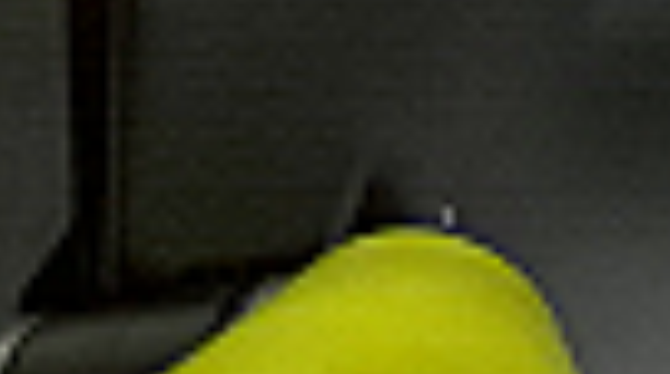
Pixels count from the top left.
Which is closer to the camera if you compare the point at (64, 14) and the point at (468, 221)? the point at (468, 221)
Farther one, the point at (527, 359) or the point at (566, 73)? the point at (566, 73)
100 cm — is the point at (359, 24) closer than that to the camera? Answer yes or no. yes
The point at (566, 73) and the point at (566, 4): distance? approximately 3 cm
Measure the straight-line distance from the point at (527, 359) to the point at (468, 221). approximately 30 cm
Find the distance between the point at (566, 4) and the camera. approximately 43 cm
